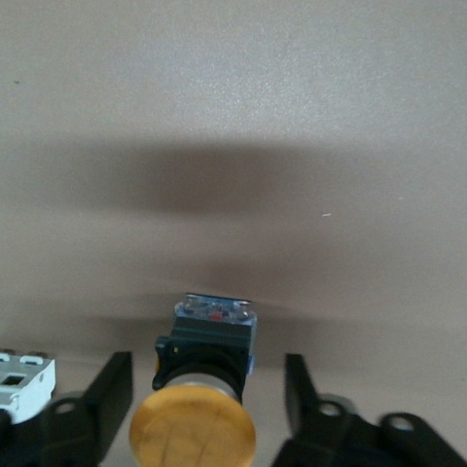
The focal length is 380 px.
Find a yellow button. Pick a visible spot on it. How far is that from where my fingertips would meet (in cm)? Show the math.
Where the fingertips would meet: at (211, 372), depth ≈ 16.4 cm
Yellow button: at (185, 425), depth ≈ 10.9 cm
Ahead = object depth − fingertip depth = 10.9 − 16.4 = -5.5 cm
Right of the fingertips ≈ -0.4 cm
Down from the fingertips ≈ -0.4 cm
Straight-line distance = √(ahead² + right² + down²) = √((-5.5)² + (-0.4)² + (-0.4)²) = 5.5 cm
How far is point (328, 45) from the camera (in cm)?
15.3
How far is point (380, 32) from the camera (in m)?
0.152
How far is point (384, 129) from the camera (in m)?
0.161
